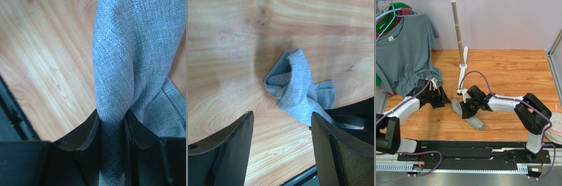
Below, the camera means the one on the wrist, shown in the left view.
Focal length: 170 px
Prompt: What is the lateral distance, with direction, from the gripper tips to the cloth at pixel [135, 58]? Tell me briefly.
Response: About 1.6 centimeters right, I think.

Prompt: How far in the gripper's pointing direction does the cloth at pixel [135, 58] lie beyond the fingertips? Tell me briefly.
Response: Roughly 0.9 centimeters.

